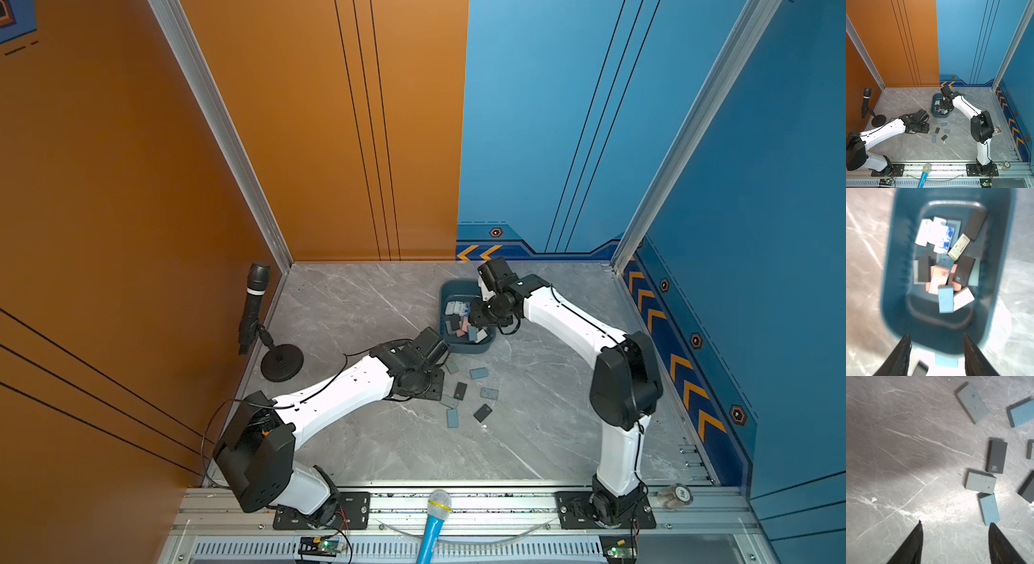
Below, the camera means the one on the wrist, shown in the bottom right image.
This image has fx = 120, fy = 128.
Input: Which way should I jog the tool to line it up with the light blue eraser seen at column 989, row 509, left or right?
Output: Right.
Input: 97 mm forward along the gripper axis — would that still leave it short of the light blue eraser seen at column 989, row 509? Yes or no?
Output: No.
